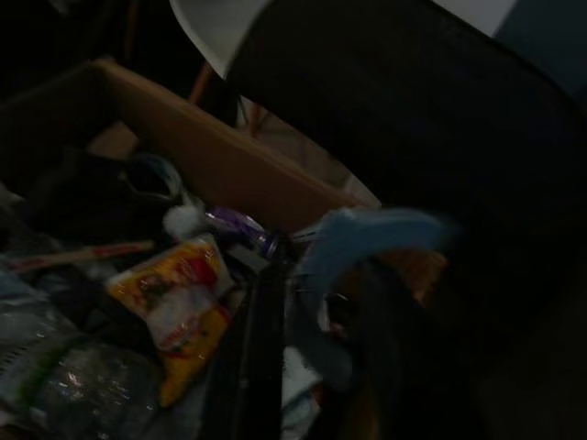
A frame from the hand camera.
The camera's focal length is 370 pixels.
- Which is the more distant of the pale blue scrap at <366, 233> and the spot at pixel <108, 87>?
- The spot at pixel <108, 87> is further away.
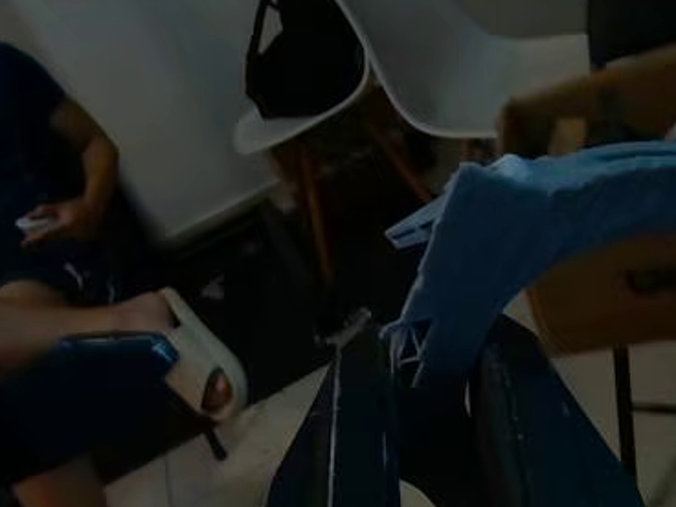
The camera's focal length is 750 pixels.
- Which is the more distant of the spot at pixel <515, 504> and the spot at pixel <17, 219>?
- The spot at pixel <17, 219> is further away.
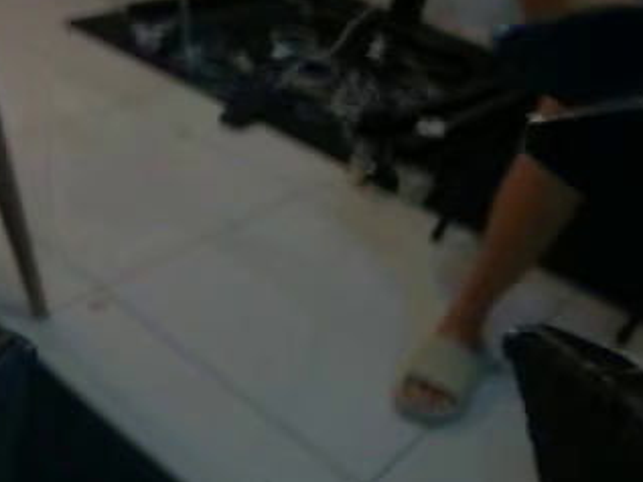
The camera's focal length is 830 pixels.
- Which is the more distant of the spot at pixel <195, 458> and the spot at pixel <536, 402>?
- The spot at pixel <195, 458> is further away.
